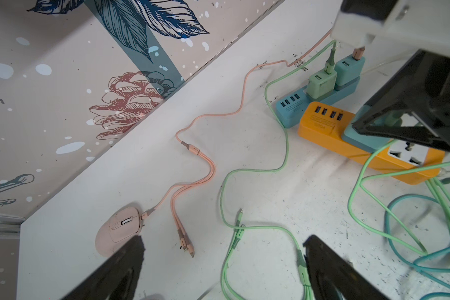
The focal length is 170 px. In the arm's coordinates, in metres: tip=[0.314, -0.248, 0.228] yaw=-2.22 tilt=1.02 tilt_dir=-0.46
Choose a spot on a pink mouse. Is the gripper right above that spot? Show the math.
Pink mouse: pixel (115, 231)
Spot straight below the gripper: (261, 248)
Offset right in the picture ≈ -0.273 m
Offset up in the picture ≈ 0.027 m
Picture right, in the arm's axes = (cos(yaw), sin(yaw)) = (cos(-2.22), sin(-2.22)) = (-0.605, -0.797)
Picture up, in the arm's axes = (-sin(yaw), cos(yaw)) = (0.797, -0.605)
Move = offset right × picture right + offset up × picture up = -0.273 × (-0.605, -0.797) + 0.027 × (0.797, -0.605) = (0.187, 0.201) m
New position = tip + move = (0.314, -0.248) + (0.187, 0.201) = (0.501, -0.047) m
Distance to move = √(0.187² + 0.201²) = 0.275 m
Lined up (within 0.02 m)? 0.275 ≥ 0.02, so no
